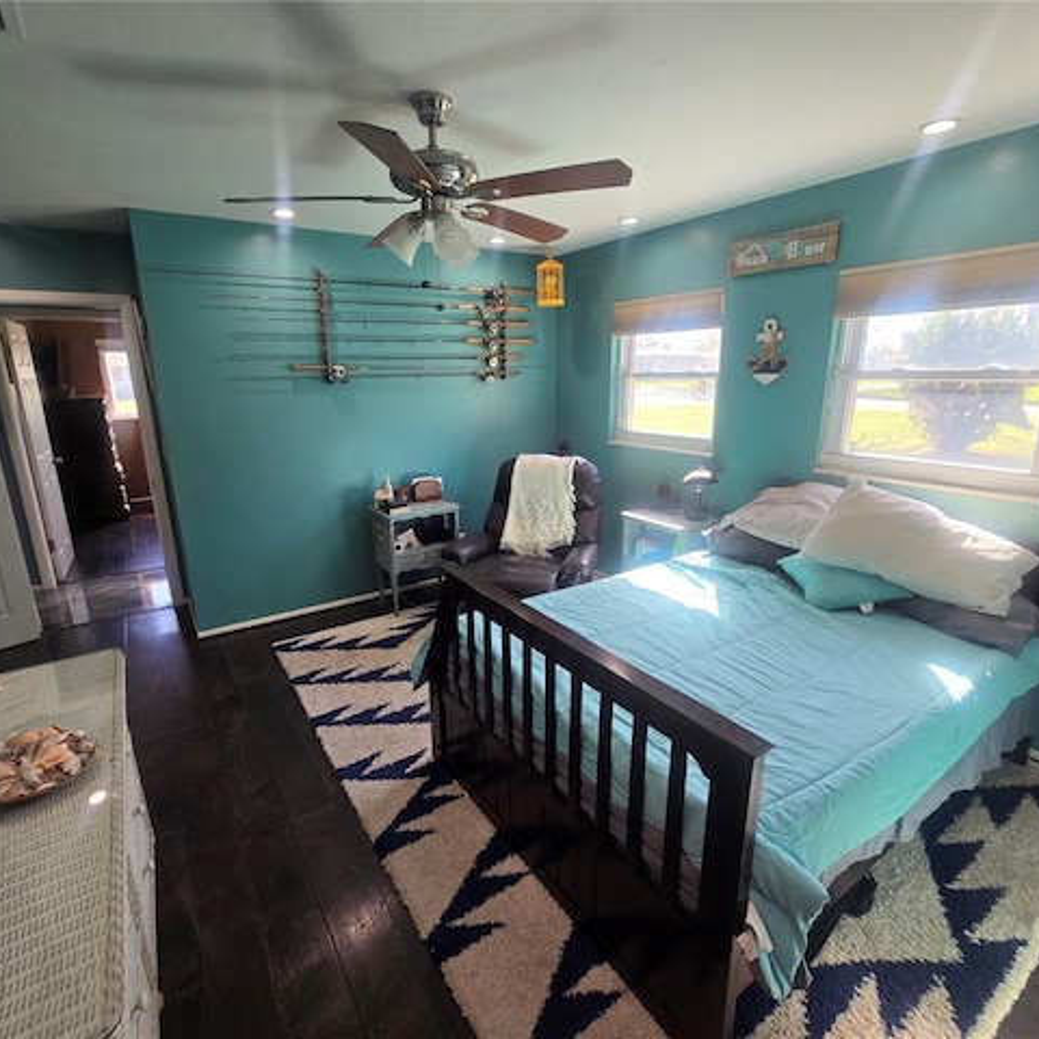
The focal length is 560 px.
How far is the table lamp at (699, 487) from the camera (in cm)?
337.7
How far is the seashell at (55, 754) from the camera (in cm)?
137.1
